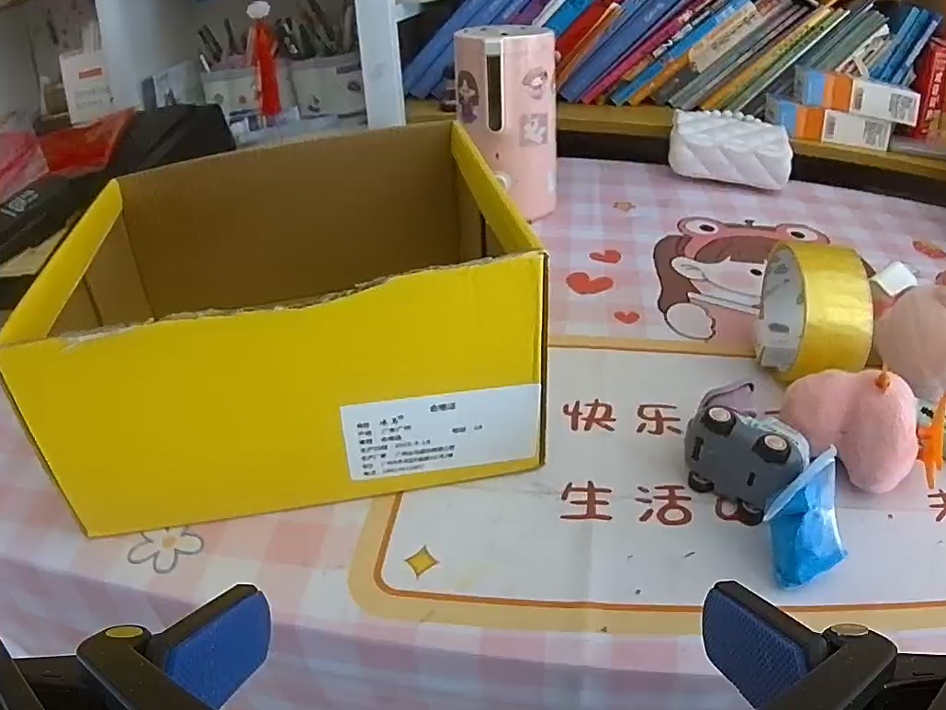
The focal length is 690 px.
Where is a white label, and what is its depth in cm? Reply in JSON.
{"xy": [441, 428], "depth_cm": 30.8}
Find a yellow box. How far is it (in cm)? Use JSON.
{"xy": [266, 396], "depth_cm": 27.5}
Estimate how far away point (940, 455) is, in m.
0.29
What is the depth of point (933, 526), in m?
0.29
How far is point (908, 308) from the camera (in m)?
0.35
